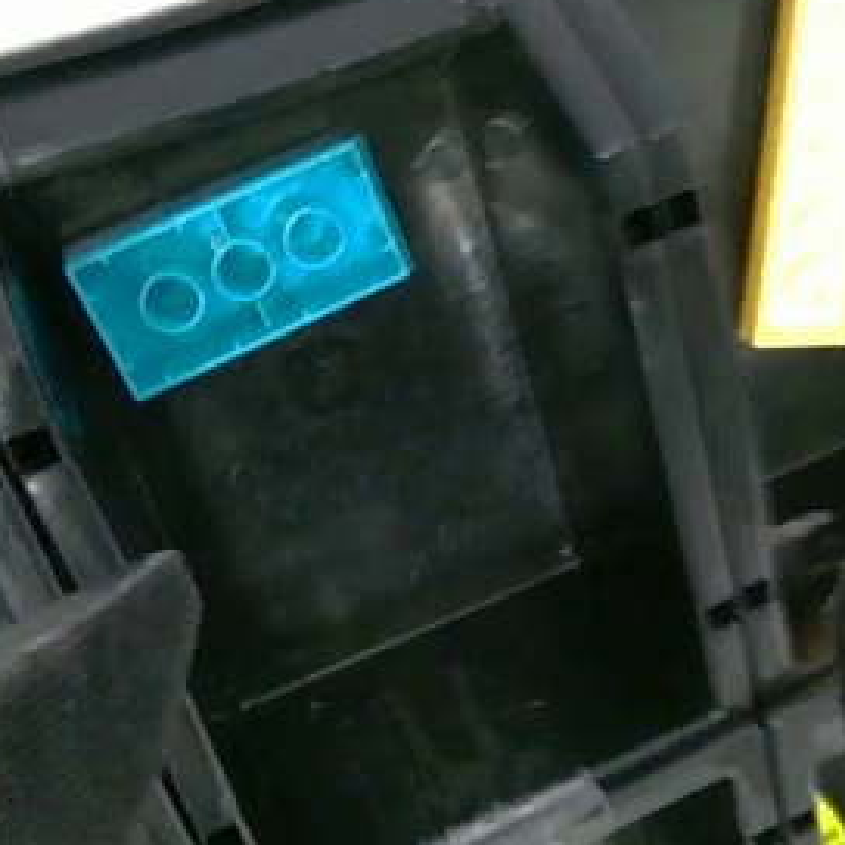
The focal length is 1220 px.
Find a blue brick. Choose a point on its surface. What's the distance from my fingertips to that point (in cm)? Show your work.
Where the fingertips would meet: at (506, 578), depth ≈ 14.9 cm
Blue brick: at (197, 284), depth ≈ 24.9 cm
Forward = object depth − fingertip depth = 24.9 − 14.9 = 10.0 cm
Right of the fingertips ≈ -6.7 cm
Down from the fingertips ≈ -4.8 cm
Total distance = √(forward² + right² + down²) = √(10.0² + (-6.7)² + (-4.8)²) = 13.0 cm
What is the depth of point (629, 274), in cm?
22.5
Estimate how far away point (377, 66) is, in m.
0.230
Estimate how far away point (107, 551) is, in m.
0.207
